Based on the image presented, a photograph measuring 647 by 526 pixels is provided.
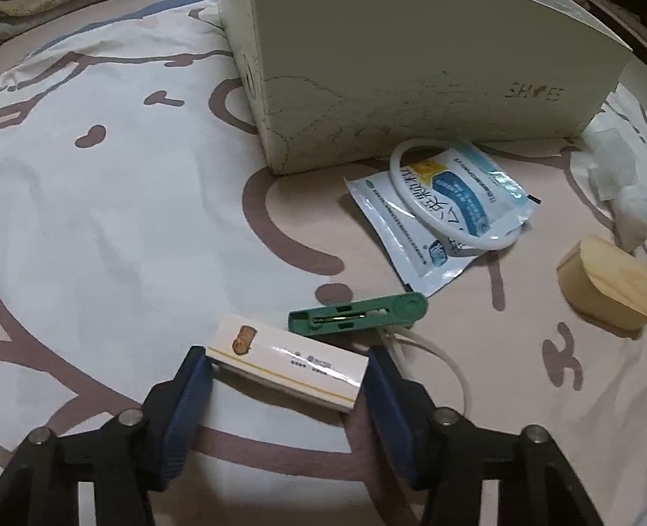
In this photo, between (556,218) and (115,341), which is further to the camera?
(556,218)

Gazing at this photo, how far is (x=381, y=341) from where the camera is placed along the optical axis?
131 millimetres

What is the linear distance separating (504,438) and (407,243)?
0.096 m

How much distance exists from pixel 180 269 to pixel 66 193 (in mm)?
105

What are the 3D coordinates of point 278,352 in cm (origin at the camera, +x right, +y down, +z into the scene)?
(-1.5, 3.1, 10.9)

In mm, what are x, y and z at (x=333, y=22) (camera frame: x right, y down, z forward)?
(7, -93, 102)

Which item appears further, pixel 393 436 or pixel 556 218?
pixel 556 218

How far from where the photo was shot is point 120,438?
0.062 meters

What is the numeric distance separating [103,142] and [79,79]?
0.131 metres

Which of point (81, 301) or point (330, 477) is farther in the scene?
point (81, 301)

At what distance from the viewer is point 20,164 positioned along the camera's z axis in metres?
0.158

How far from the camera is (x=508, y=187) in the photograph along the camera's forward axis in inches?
6.35

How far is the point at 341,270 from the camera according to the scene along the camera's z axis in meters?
0.146

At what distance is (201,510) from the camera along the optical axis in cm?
9.2

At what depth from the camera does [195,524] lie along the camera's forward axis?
89mm

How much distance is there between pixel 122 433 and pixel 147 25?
0.382 meters

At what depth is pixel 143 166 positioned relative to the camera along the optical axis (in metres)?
0.171
